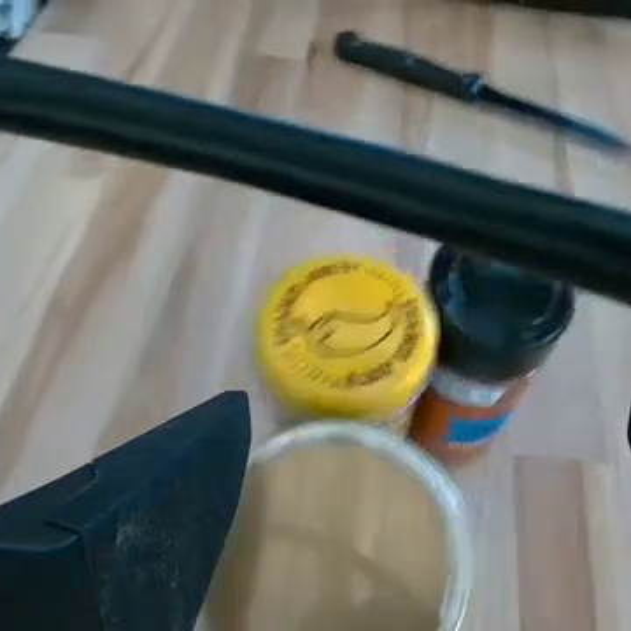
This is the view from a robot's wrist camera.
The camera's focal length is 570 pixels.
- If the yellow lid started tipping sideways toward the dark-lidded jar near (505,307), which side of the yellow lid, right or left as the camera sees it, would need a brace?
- Right
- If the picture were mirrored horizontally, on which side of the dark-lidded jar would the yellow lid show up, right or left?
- Right
